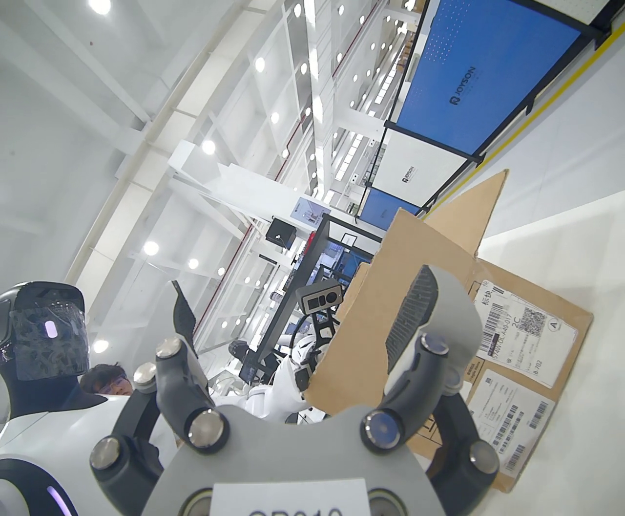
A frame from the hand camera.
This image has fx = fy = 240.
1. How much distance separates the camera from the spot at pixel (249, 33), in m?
3.313 metres.
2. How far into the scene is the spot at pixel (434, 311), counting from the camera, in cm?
7.8 centimetres.
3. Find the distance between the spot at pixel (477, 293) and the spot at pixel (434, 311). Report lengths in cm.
25.1 centimetres.
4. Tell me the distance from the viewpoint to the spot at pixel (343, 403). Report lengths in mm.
267 millimetres.
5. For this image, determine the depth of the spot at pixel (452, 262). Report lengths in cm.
27.8 centimetres.
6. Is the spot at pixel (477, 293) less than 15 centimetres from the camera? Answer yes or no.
No.
